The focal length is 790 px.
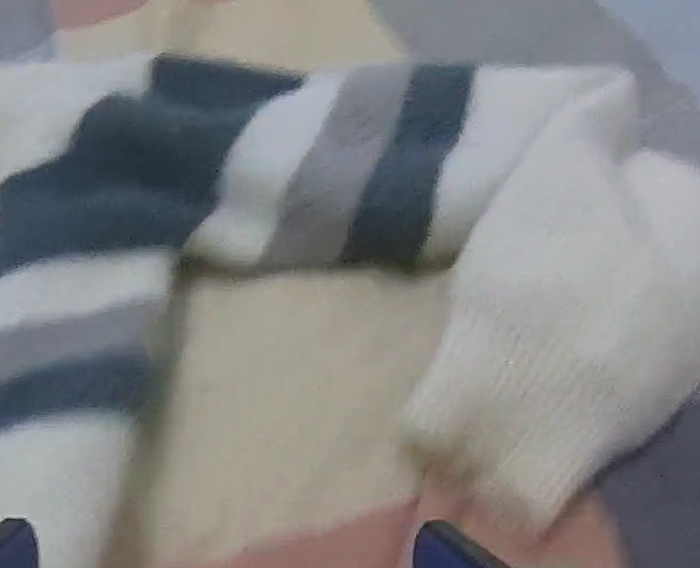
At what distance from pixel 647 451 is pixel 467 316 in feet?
0.279

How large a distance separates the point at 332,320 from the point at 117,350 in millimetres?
93

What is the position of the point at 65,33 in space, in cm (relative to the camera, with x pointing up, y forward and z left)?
(20.5, 59.1, 22.1)

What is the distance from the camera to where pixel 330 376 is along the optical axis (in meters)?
0.320

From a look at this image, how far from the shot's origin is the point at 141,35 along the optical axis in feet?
1.832

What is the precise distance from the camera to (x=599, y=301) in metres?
0.286

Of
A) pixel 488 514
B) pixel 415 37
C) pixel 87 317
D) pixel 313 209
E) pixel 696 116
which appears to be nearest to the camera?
pixel 488 514

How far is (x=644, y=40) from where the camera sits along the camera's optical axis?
0.518 metres

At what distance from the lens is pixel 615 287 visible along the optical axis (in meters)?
0.290

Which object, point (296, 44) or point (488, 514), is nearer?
point (488, 514)

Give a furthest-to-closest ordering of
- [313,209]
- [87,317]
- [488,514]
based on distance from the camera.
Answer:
[313,209], [87,317], [488,514]

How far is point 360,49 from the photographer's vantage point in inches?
20.82

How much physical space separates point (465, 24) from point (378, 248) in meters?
0.262

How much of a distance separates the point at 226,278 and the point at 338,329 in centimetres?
6.3

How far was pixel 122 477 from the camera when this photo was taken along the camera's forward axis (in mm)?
262

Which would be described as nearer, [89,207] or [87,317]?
[87,317]

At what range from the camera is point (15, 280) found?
0.334m

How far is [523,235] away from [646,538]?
4.74 inches

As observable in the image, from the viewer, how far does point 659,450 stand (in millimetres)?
278

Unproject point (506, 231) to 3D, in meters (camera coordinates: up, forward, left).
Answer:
(0.021, 0.304, -0.060)

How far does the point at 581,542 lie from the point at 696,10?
1.539 feet

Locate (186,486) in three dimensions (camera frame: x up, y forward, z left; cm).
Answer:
(-7.4, 28.2, 5.9)

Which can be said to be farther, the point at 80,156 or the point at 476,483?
the point at 80,156
